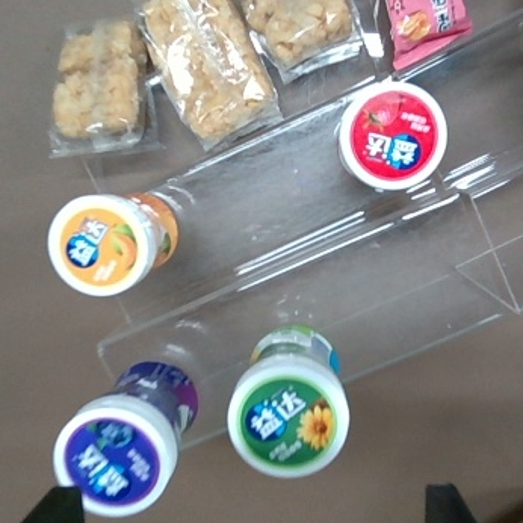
How much does the wrist need to advance for the fingertips to be even with the green gum at (287, 414)? In cm, please.
10.6
How far must the arm move sideways so the gripper is aligned with the green gum at (287, 414)? In cm, please. Count left as positive.
-0.5
